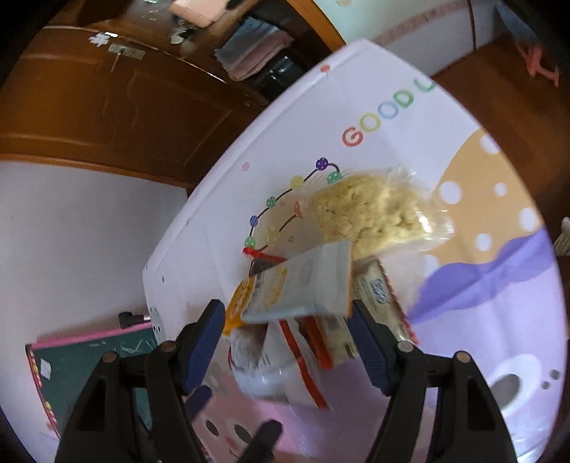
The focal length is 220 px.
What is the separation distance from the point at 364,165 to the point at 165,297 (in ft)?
1.335

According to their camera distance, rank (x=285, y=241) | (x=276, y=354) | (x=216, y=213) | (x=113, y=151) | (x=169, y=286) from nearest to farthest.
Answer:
(x=276, y=354)
(x=285, y=241)
(x=216, y=213)
(x=169, y=286)
(x=113, y=151)

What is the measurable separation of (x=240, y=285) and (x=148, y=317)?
2.104ft

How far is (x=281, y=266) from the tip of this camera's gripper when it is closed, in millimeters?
32

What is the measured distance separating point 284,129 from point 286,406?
308mm

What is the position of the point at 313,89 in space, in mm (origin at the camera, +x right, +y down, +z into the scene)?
(30, -169, 192)

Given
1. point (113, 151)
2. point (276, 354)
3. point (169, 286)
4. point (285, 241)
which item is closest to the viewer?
point (276, 354)

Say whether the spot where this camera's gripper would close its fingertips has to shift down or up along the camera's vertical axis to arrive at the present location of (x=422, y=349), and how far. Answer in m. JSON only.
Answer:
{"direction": "down", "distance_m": 0.041}

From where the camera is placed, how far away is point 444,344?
0.116m

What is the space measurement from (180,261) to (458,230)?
14.63 inches

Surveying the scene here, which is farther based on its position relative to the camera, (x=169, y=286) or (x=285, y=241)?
(x=169, y=286)

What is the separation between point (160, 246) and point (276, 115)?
336 mm

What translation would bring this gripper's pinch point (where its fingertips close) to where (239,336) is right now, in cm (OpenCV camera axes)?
(-3.7, 3.5, 2.8)

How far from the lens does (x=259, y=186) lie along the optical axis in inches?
9.03

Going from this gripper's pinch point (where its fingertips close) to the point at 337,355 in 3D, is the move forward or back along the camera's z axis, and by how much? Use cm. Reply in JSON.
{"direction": "forward", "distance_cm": 2.5}

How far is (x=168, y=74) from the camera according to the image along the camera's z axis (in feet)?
2.230

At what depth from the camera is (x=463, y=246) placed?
114 mm

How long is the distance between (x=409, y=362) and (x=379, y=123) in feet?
0.573

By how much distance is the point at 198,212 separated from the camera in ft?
0.997

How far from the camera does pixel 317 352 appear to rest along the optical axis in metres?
0.168

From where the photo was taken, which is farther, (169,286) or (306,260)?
(169,286)

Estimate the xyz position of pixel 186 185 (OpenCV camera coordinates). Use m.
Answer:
(-0.747, -0.455, 1.480)

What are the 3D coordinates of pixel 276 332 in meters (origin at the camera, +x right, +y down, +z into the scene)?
(-0.006, 0.061, 0.143)

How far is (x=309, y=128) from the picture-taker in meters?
0.194

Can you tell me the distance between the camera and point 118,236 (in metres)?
0.933

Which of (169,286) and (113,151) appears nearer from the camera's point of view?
(169,286)

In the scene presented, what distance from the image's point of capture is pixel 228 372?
255mm
